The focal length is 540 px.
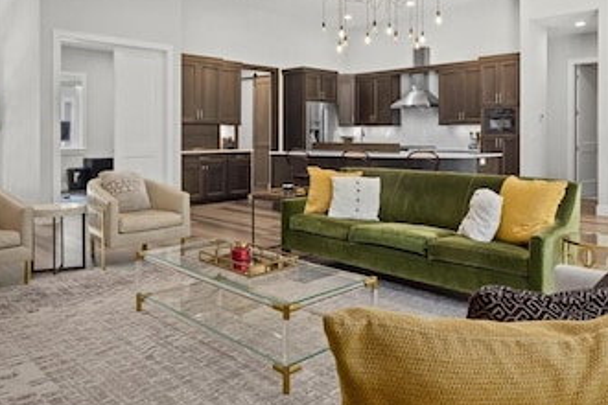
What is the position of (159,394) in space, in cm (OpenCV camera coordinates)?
(-64, 84, 249)

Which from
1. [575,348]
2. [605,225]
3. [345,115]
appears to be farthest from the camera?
[345,115]

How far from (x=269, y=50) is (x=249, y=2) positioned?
976 millimetres

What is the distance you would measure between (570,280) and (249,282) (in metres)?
1.61

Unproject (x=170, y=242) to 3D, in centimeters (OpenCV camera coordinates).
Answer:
(-118, 33, 483)

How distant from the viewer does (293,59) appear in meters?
9.89

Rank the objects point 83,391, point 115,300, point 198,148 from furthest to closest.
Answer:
point 198,148, point 115,300, point 83,391

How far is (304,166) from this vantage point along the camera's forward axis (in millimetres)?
8416

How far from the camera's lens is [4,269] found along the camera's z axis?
4546 millimetres

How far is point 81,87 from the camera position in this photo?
9.55m

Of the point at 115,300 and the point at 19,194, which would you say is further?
the point at 19,194

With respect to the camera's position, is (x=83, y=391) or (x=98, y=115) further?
(x=98, y=115)

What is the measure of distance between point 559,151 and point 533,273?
251 inches

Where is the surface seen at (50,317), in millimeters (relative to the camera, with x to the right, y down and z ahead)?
(-1558, 690, 3422)

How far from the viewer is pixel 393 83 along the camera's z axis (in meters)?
9.79

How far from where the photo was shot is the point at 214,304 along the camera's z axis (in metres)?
3.12

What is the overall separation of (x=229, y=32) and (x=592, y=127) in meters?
6.25

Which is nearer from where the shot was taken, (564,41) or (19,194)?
(19,194)

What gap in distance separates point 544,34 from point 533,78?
2.41ft

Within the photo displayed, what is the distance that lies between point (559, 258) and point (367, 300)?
1.22 m

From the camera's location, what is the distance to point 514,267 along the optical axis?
3340 mm

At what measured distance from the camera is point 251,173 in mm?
9409

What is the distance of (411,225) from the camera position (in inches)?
166
